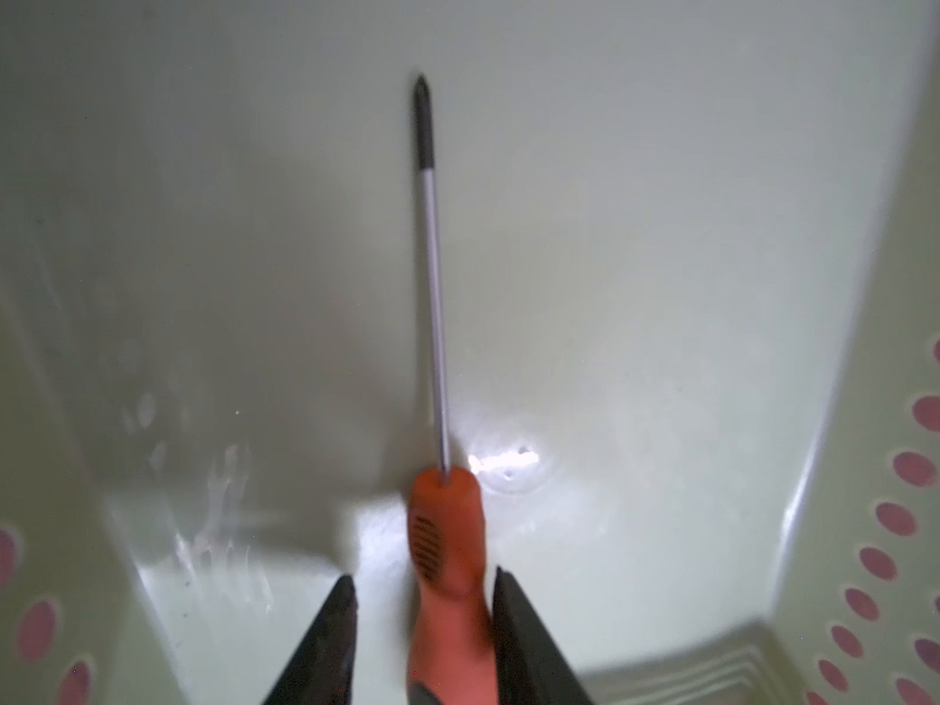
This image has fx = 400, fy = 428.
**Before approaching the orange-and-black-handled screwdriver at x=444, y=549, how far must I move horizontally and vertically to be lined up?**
0.3 cm to the right and 1.5 cm up

